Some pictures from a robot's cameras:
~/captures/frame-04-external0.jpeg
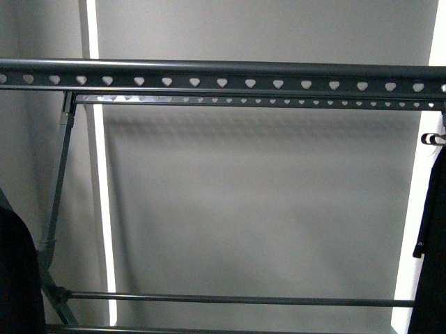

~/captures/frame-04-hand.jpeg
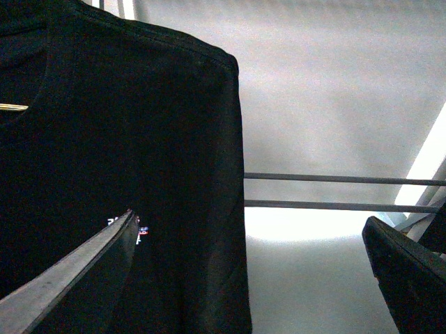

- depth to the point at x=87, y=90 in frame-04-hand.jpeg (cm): 18.5
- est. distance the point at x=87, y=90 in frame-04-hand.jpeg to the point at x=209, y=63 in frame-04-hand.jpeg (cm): 8.6
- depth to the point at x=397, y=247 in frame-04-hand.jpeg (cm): 8.2
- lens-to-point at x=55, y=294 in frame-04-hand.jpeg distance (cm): 6.2
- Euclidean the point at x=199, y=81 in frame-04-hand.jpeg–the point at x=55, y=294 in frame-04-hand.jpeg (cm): 17.2
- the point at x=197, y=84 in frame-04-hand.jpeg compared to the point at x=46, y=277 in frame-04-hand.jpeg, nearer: point at x=46, y=277 in frame-04-hand.jpeg
